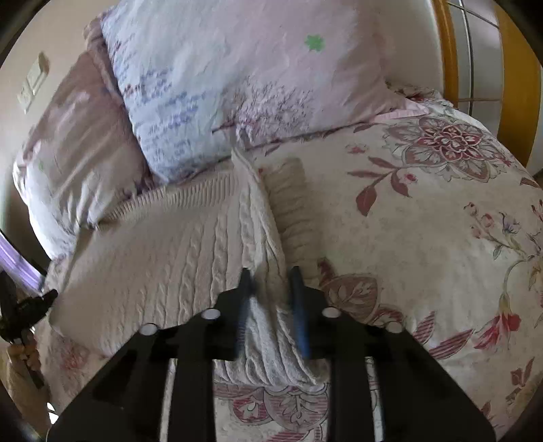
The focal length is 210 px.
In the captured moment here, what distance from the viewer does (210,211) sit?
0.746 feet

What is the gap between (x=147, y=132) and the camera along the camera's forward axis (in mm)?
255

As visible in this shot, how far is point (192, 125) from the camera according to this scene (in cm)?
24.8

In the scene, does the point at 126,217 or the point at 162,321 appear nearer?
the point at 162,321

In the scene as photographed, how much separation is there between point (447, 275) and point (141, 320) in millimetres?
267

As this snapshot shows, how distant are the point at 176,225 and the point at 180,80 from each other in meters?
0.19

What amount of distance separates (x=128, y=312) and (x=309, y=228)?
20.7 centimetres

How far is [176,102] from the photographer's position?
22.4cm

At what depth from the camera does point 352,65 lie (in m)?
0.20

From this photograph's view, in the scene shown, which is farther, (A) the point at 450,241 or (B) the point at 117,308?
(B) the point at 117,308

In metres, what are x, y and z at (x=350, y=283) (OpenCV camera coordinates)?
(0.055, 0.044, 0.136)

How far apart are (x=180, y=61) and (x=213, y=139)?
12.3 cm

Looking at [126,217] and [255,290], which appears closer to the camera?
[255,290]

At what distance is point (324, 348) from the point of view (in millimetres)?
62

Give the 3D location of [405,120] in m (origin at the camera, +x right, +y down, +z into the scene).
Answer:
(0.201, -0.151, 0.242)

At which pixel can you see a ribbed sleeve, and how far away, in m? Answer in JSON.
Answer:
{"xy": [292, 203], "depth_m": 0.196}

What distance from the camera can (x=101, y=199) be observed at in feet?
0.89

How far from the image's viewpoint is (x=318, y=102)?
23.1 centimetres
